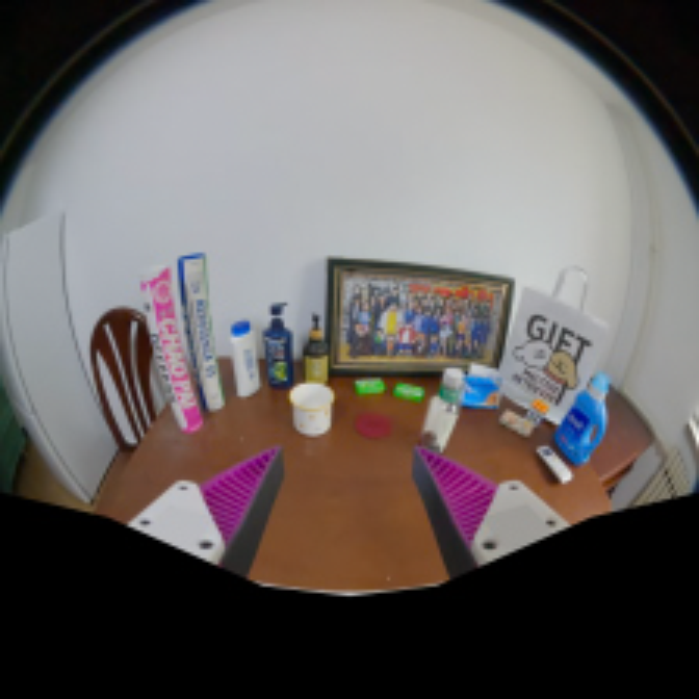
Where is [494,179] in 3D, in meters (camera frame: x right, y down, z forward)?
(0.477, -0.561, 0.679)

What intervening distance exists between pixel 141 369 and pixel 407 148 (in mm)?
1214

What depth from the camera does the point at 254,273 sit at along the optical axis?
76.9 cm

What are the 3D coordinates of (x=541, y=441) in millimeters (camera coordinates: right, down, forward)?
(521, 256, 576)

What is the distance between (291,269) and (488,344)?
683 mm

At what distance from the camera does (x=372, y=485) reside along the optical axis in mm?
488

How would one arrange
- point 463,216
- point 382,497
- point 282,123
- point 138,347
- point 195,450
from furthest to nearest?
point 138,347
point 463,216
point 282,123
point 195,450
point 382,497

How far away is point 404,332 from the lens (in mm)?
810

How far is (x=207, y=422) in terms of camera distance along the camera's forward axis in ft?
1.946

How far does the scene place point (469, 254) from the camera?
0.790m

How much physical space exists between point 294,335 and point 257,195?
0.459m

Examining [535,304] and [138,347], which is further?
[138,347]

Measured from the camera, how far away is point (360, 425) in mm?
643

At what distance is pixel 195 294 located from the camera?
1.656 feet

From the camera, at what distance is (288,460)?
0.529 meters

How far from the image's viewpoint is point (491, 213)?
732 mm

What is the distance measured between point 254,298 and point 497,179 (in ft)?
2.952

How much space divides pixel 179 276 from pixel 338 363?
51.5cm

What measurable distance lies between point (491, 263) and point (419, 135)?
1.597 ft

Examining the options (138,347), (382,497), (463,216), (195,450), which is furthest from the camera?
(138,347)

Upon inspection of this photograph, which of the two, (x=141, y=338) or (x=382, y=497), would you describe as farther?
(x=141, y=338)

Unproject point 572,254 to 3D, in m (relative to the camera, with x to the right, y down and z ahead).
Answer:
(0.926, -0.392, 0.791)
